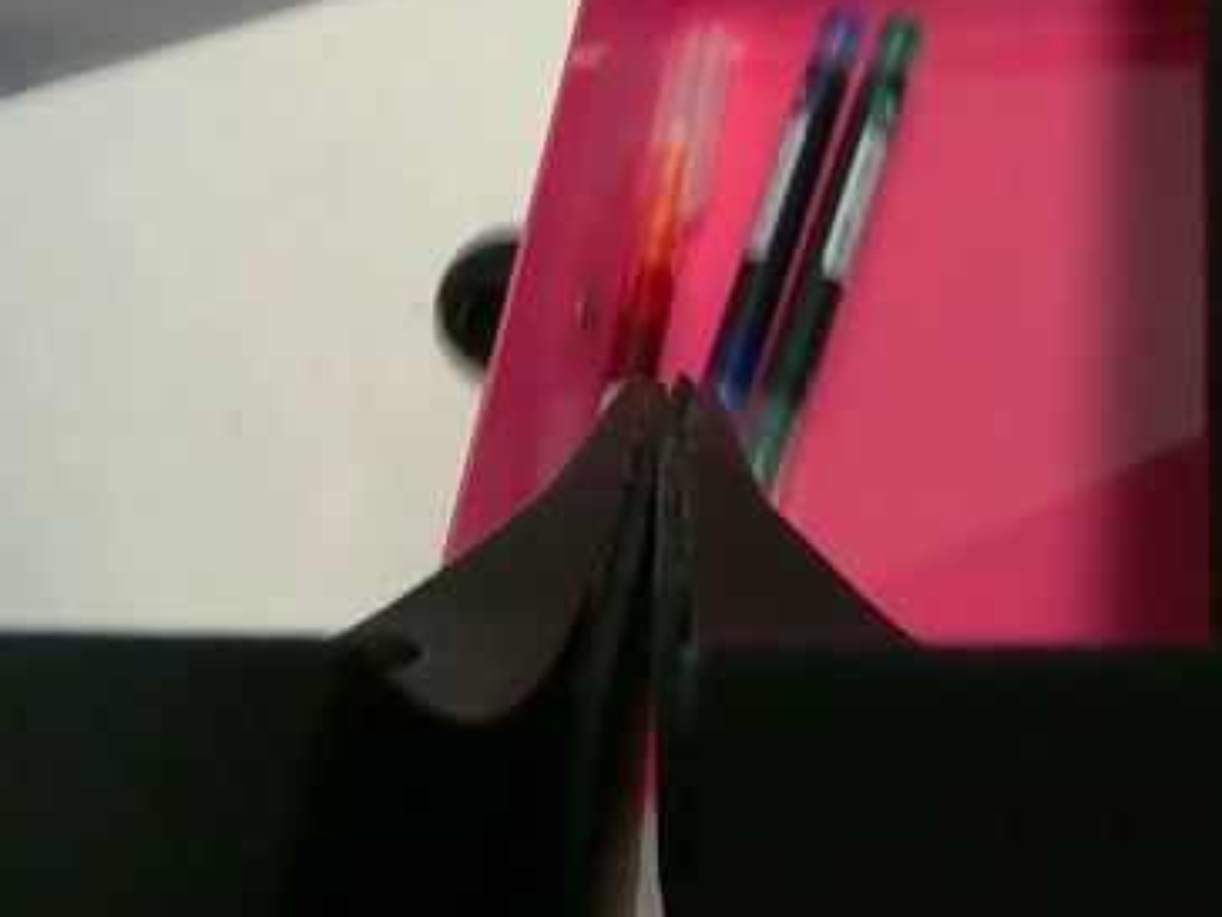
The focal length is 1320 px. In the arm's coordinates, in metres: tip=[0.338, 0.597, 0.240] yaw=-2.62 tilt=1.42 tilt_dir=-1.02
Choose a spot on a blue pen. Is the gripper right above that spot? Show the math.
Blue pen: pixel (760, 283)
Going straight down, the gripper lands at: (828, 755)
Offset right in the image: about 0.001 m
Offset up in the image: about 0.063 m
Image right, in the arm's axes = (cos(yaw), sin(yaw)) = (cos(-2.62), sin(-2.62)) = (-0.867, -0.498)
Image up, in the arm's axes = (-sin(yaw), cos(yaw)) = (0.498, -0.867)
Move = offset right * image right + offset up * image up = 0.001 * (-0.867, -0.498) + 0.063 * (0.498, -0.867) = (0.031, -0.055) m
Goal = tip + move = (0.338, 0.597) + (0.031, -0.055) = (0.369, 0.542) m
Distance to move = sqrt(0.031^2 + (-0.055)^2) = 0.063 m
Lined up (within 0.02 m)? 0.063 >= 0.02, so no
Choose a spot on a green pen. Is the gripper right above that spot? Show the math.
Green pen: pixel (871, 129)
Going straight down, the gripper lands at: (828, 755)
Offset right in the image: about 0.023 m
Offset up in the image: about 0.095 m
Image right, in the arm's axes = (cos(yaw), sin(yaw)) = (cos(-2.62), sin(-2.62)) = (-0.867, -0.498)
Image up, in the arm's axes = (-sin(yaw), cos(yaw)) = (0.498, -0.867)
Move = offset right * image right + offset up * image up = 0.023 * (-0.867, -0.498) + 0.095 * (0.498, -0.867) = (0.027, -0.094) m
Goal = tip + move = (0.338, 0.597) + (0.027, -0.094) = (0.365, 0.503) m
Distance to move = sqrt(0.027^2 + (-0.094)^2) = 0.098 m
Lined up (within 0.02 m)? 0.098 >= 0.02, so no
